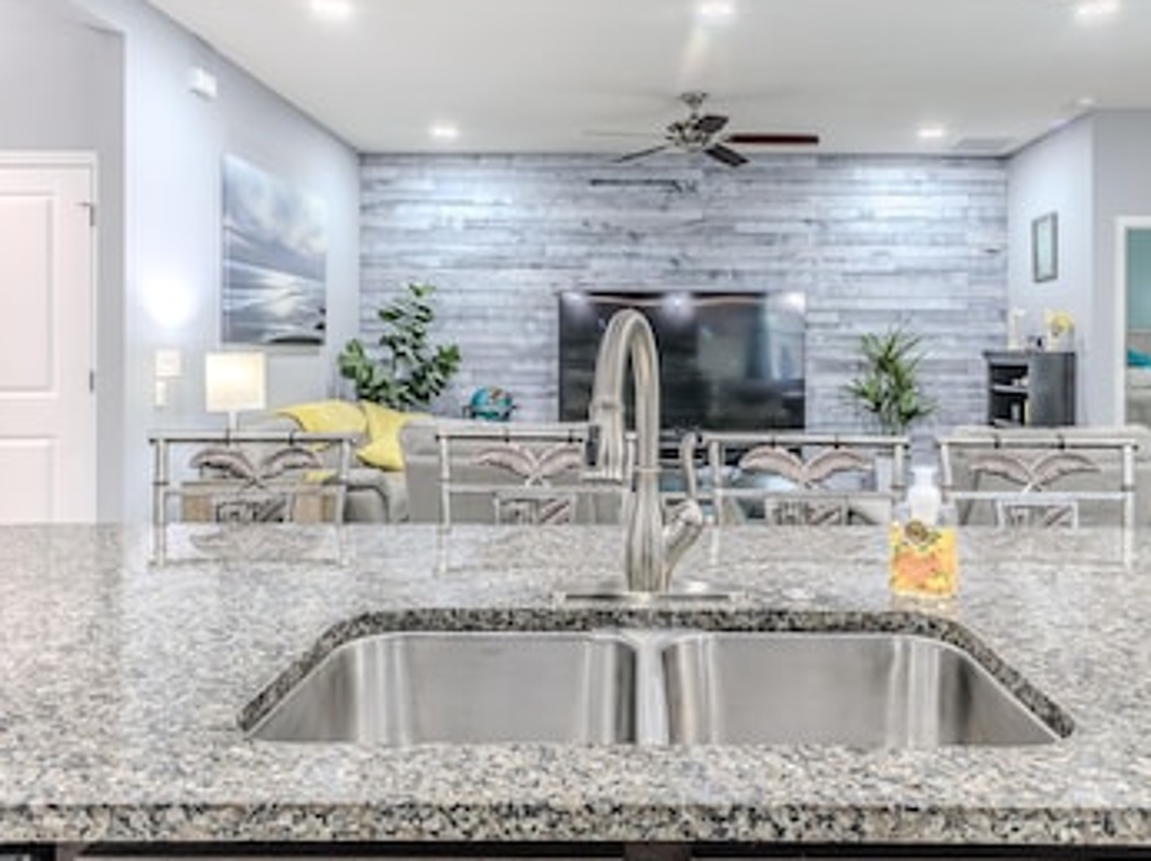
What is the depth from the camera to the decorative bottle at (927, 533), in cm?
129.4
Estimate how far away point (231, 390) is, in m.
4.730
